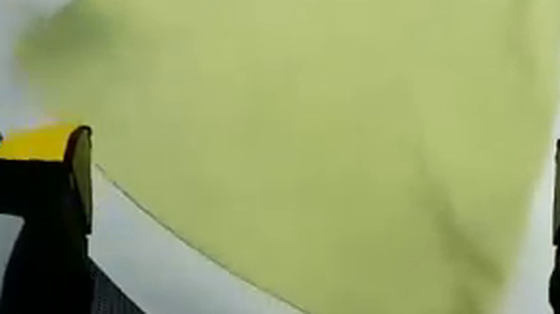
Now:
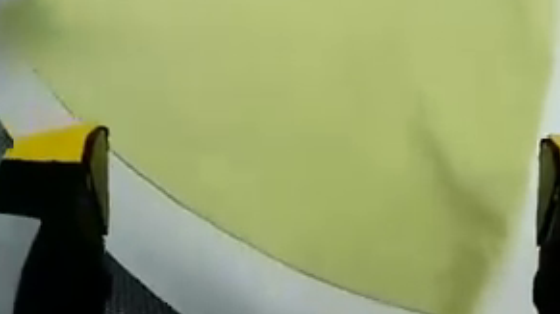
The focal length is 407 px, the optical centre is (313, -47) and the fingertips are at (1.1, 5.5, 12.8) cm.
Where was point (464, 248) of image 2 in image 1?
[463, 293]
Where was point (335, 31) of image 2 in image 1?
[342, 84]
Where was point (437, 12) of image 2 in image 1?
[442, 67]
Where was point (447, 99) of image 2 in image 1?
[450, 150]
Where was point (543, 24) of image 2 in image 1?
[546, 77]
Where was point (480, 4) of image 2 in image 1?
[484, 59]
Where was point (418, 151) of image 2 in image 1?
[420, 200]
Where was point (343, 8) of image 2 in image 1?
[350, 62]
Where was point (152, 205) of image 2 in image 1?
[154, 238]
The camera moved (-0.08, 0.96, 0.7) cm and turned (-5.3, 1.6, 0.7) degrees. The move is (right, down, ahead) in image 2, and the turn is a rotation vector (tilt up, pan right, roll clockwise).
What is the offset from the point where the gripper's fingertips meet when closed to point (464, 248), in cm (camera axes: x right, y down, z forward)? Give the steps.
Same point in image 1: (463, 293)
Lens distortion: too large to triangulate
Depth ~ 11.6 cm
Right of the camera ~ 5.7 cm
Down from the camera ~ 11.1 cm
Offset = (right, down, depth) - fingertips = (5.7, 11.1, 11.6) - (1.1, 5.5, 12.8) = (4.6, 5.6, -1.2) cm
Between the fingers? no
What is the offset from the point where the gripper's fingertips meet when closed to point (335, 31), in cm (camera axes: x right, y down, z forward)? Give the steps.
Same point in image 1: (342, 84)
Lens distortion: too large to triangulate
Depth ~ 19.7 cm
Right of the camera = (x - centre x) * depth / focal length = (335 - 313) * 19.7 / 407 = 1.1 cm
Down from the camera = (y - centre y) * depth / focal length = (31 - (-47)) * 19.7 / 407 = 3.8 cm
Offset = (right, down, depth) - fingertips = (1.1, 3.8, 19.7) - (1.1, 5.5, 12.8) = (0.0, -1.7, 6.9) cm
Between the fingers? no
